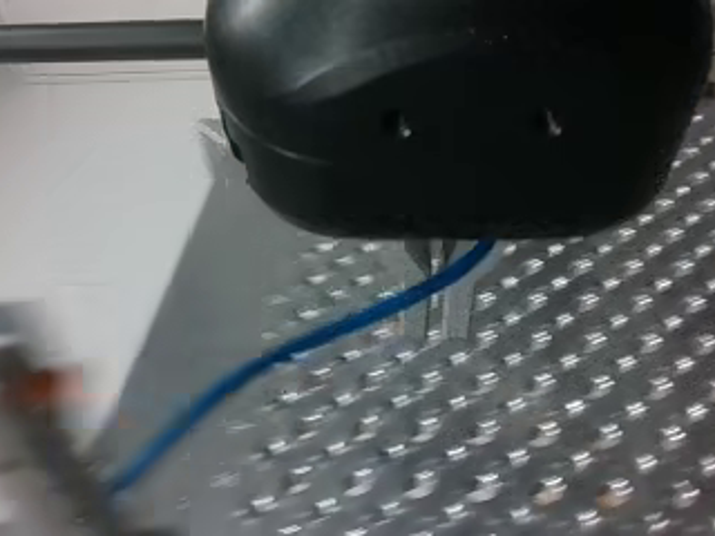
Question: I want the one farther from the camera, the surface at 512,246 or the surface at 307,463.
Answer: Of the surface at 512,246 and the surface at 307,463, the camera is farther from the surface at 512,246.

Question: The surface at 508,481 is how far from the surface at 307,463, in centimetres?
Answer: A string stretched from the surface at 307,463 to the surface at 508,481 would measure 7 centimetres.

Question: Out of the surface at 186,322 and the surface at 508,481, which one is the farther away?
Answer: Comparing the surface at 186,322 with the surface at 508,481, the object at greater depth is the surface at 186,322.

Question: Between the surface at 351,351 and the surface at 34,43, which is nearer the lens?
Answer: Out of the surface at 34,43 and the surface at 351,351, closest to the camera is the surface at 351,351.

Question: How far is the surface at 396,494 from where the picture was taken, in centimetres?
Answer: The estimated depth of the surface at 396,494 from the camera is 21 centimetres.

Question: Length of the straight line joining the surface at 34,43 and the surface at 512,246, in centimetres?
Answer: The surface at 34,43 and the surface at 512,246 sit about 44 centimetres from each other.

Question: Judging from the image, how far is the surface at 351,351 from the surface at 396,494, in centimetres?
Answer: Between the surface at 351,351 and the surface at 396,494, the distance is 6 centimetres.

